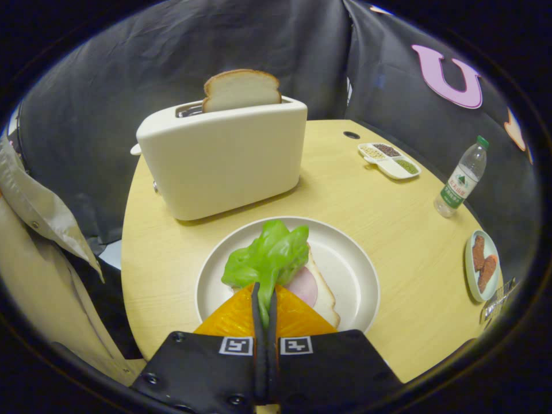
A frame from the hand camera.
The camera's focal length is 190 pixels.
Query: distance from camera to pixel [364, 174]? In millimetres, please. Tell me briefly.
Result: Pixel [364, 174] sits 365 mm from the camera.
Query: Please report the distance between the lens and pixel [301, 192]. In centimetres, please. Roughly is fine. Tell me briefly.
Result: From the viewpoint of this photo, pixel [301, 192] is 32 cm away.
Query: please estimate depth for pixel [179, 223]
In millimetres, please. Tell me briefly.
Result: From the viewpoint of this photo, pixel [179, 223] is 262 mm away.
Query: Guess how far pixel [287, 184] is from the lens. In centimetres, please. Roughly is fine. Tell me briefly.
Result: Pixel [287, 184] is at a depth of 29 cm.
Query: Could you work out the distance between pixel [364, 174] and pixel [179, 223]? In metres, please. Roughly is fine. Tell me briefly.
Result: The 3D distance between pixel [364, 174] and pixel [179, 223] comes to 0.37 m.
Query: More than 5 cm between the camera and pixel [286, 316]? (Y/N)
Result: Y
